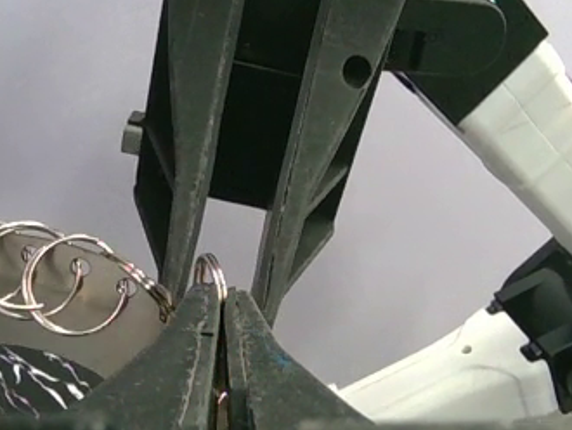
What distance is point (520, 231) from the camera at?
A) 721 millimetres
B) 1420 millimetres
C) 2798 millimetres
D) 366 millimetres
A
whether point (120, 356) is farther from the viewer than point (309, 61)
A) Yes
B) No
B
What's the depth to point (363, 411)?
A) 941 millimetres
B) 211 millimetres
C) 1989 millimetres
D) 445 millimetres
D
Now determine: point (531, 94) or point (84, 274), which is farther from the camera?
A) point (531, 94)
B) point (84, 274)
A
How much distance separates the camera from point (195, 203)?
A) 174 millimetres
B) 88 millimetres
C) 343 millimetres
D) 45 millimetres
A
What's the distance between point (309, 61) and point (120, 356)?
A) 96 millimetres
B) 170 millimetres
A
